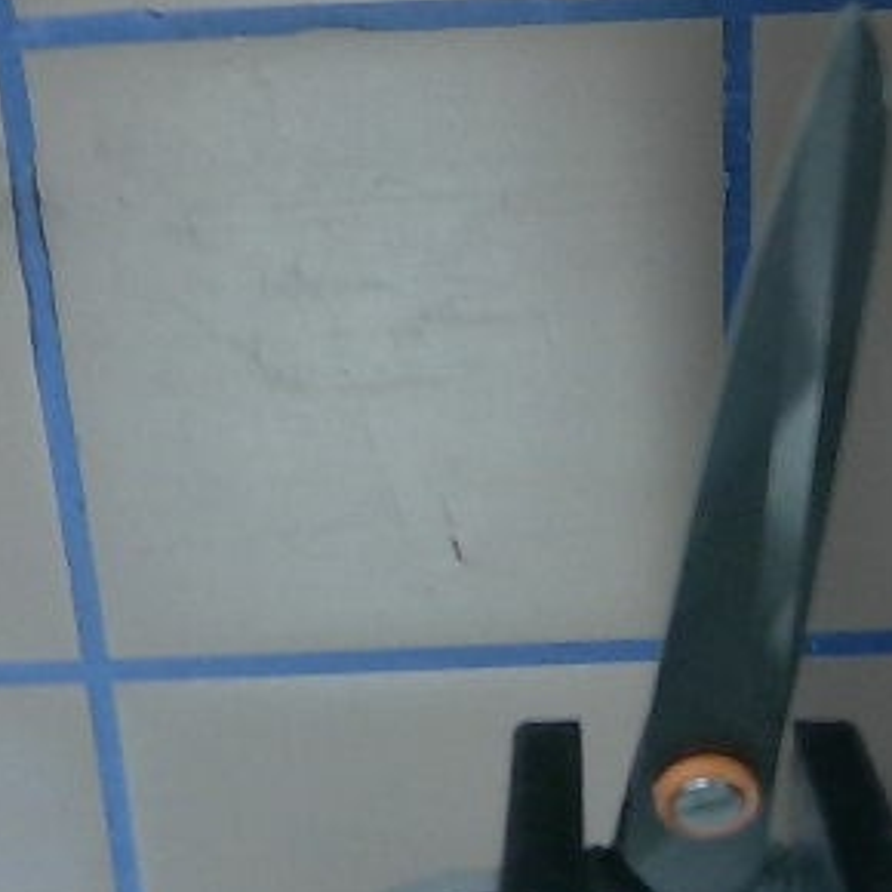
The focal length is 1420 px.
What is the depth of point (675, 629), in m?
0.142
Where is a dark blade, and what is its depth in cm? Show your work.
Position in the image: (727, 672)
Edge pixels: (704, 459), (828, 482)
Size in pixels = sqrt((828 - 704)**2 + (482 - 459)**2) = 126 px
Real size ~ 1.2 cm
Distance = focal length * real size / size in pixels = 1420 * 1.2 / 126 = 13.5 cm
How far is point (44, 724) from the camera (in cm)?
54.4
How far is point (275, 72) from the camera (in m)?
0.474
